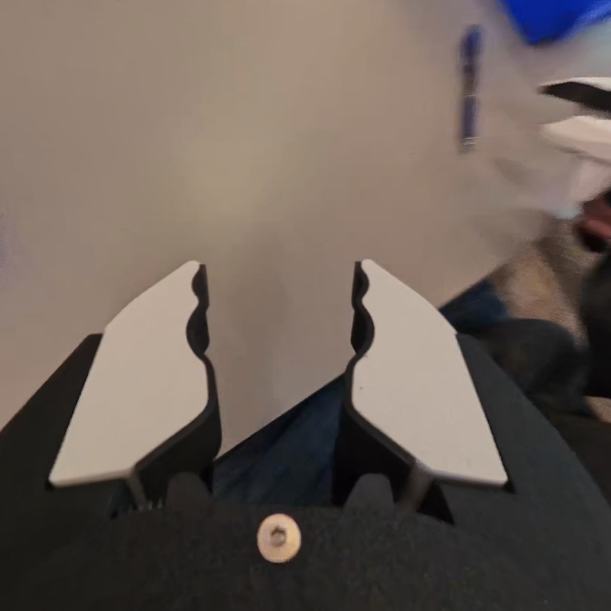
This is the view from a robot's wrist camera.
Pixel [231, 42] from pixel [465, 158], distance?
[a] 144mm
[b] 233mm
[b]
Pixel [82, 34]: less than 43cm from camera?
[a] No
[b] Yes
[b]
